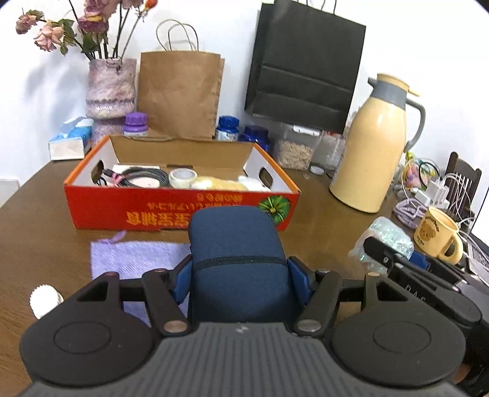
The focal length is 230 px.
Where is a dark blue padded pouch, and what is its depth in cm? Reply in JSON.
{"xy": [235, 244], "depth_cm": 13.6}
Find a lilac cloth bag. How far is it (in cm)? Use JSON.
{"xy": [137, 258], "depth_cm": 20.1}
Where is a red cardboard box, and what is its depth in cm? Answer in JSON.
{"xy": [180, 211], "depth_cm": 28.5}
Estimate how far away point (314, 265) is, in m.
0.298
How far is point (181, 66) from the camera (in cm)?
45.4
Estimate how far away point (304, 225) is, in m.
0.380
